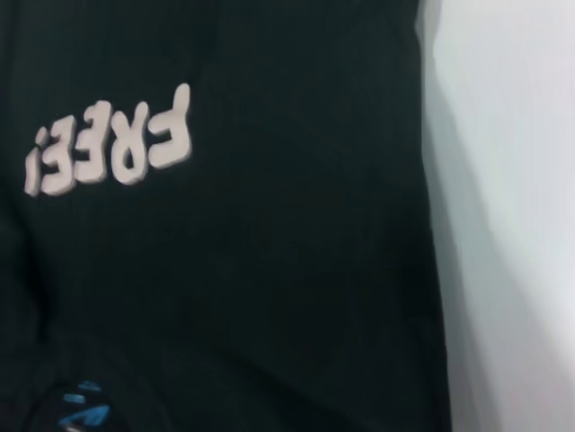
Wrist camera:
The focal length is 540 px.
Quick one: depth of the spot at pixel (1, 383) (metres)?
0.385 metres

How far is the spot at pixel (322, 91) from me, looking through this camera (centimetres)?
27.5 centimetres

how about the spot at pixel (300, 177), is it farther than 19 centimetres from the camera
Yes

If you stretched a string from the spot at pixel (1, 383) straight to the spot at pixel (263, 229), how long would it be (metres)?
0.241 metres

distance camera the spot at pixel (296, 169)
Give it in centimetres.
27.8 centimetres

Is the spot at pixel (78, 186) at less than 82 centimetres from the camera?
Yes

